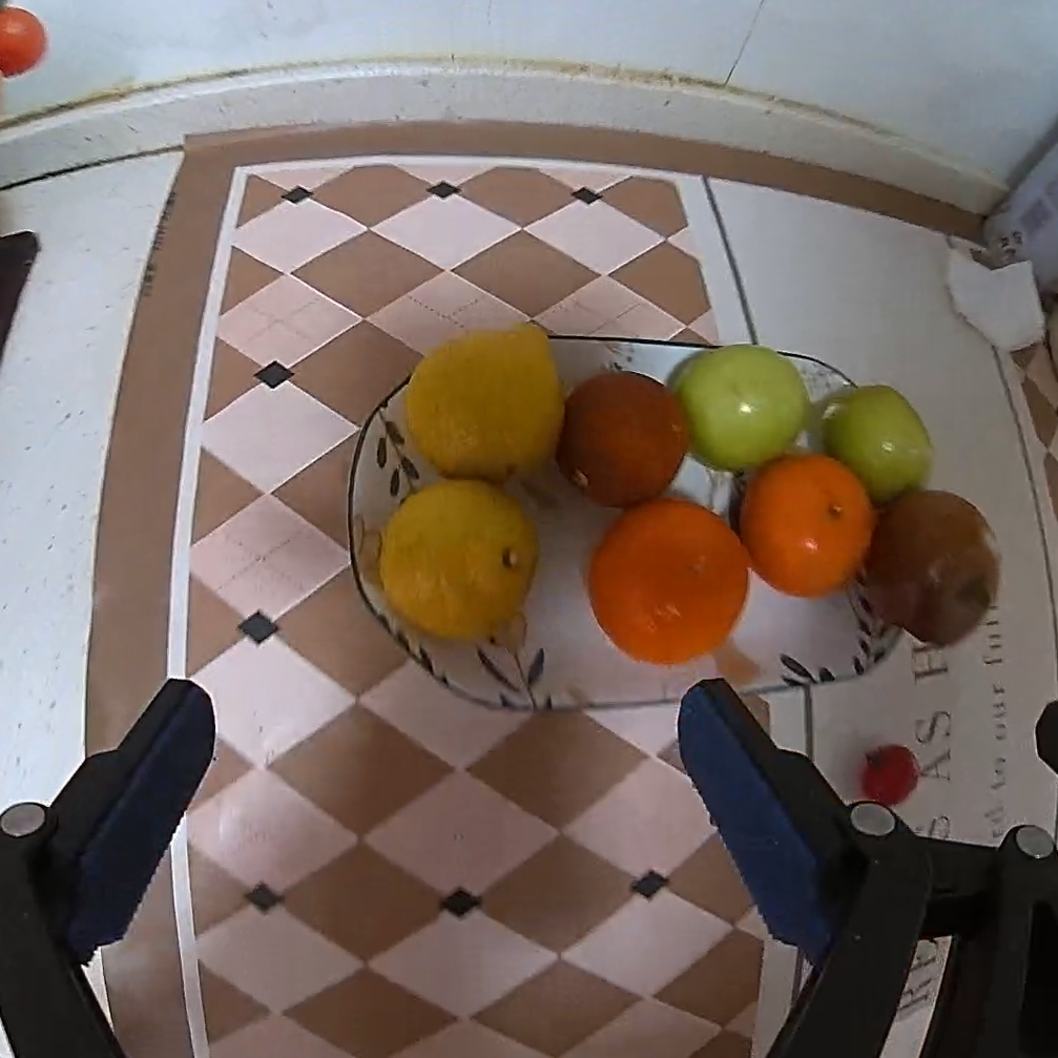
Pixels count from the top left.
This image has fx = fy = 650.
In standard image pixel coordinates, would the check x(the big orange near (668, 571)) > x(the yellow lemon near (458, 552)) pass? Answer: yes
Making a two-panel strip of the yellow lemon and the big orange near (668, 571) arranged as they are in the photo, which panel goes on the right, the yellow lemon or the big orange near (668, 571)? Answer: the big orange
